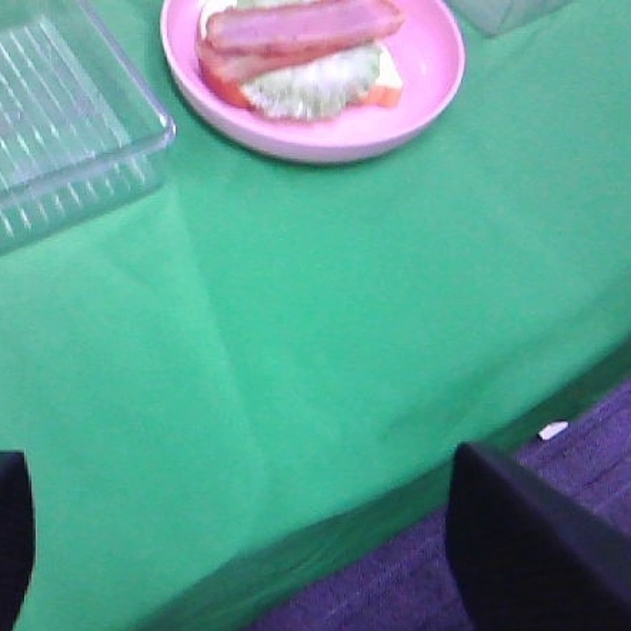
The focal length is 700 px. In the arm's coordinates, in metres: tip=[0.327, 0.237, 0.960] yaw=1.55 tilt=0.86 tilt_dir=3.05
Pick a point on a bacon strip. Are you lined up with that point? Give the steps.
Bacon strip: at (321, 27)
Spot straight below the gripper: (177, 623)
Error right in the picture ≈ 0.078 m
Error up in the picture ≈ 0.373 m
Picture right, in the arm's axes = (cos(yaw), sin(yaw)) = (cos(1.55), sin(1.55)) = (0.021, 1.000)
Picture up, in the arm's axes = (-sin(yaw), cos(yaw)) = (-1.000, 0.021)
Move = error right * picture right + error up * picture up = 0.078 * (0.021, 1.000) + 0.373 * (-1.000, 0.021) = (-0.371, 0.086) m
New position = tip + move = (0.327, 0.237) + (-0.371, 0.086) = (-0.044, 0.323) m
Length of the move = sqrt((-0.371)^2 + 0.086^2) = 0.381 m
Lined up (within 0.02 m)? 0.381 >= 0.02, so no
